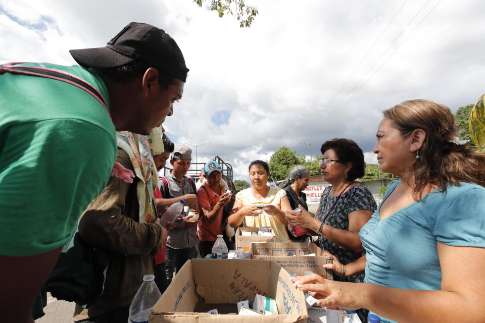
Input: real length of the black baseball cap seen at (137, 50) in feet? A rough figure will do.
Output: Around 1 foot
Input: teleop here, will the woman wearing eyeglasses seen at (340, 203) fit between the pads at 2 feet open? Reply YES or NO.
Output: YES
